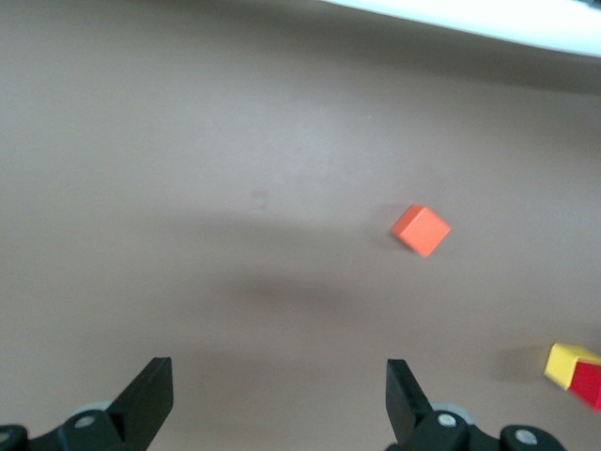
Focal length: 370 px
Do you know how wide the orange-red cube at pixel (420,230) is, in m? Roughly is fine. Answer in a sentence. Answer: In reality, the orange-red cube at pixel (420,230) is 0.06 meters wide.
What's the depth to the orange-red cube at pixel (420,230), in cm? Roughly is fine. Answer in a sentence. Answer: Seen from the camera, the orange-red cube at pixel (420,230) lies at a depth of 49 centimeters.
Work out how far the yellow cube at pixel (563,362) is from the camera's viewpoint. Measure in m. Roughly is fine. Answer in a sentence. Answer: Measured from the camera, the yellow cube at pixel (563,362) is 0.54 meters away.
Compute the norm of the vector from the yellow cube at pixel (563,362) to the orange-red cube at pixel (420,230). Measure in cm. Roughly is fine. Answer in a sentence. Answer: The actual distance between the yellow cube at pixel (563,362) and the orange-red cube at pixel (420,230) is close to 31 centimeters.
